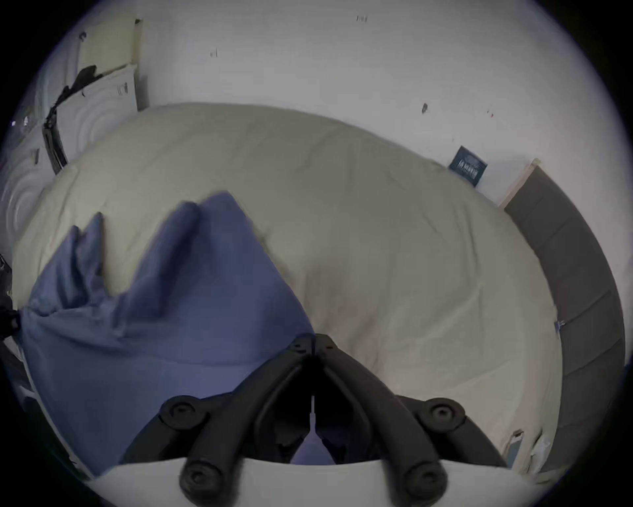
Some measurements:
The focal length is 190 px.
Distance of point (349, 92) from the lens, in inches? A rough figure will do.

~22 in

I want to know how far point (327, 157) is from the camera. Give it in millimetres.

~347 mm

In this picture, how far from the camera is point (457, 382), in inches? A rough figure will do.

~6 in

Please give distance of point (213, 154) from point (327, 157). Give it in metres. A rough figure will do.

~0.22 m

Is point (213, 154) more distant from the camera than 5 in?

Yes

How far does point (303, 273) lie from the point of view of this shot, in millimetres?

~186 mm

